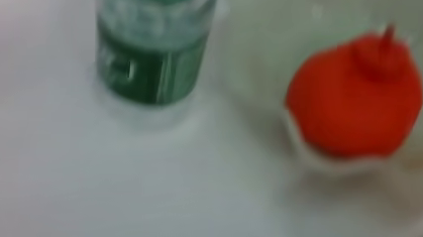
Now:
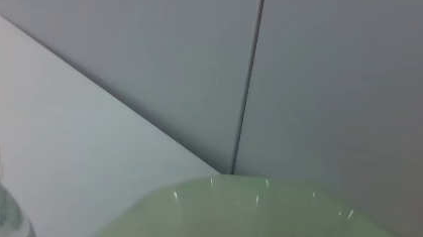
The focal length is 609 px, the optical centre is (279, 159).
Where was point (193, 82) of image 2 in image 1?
out of view
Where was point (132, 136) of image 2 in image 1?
out of view
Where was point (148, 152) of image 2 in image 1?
out of view
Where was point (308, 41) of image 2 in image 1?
out of view
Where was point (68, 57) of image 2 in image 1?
out of view
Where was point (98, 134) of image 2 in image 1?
out of view
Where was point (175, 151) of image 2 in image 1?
out of view
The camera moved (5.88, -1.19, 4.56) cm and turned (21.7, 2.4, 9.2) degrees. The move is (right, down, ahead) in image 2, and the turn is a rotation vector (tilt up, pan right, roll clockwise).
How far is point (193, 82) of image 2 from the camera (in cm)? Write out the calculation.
Same point in image 1: out of view, so can't triangulate
Depth by eye ≈ 52.7 cm
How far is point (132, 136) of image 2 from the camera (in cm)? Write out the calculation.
Same point in image 1: out of view, so can't triangulate
Depth by eye ≈ 55.1 cm
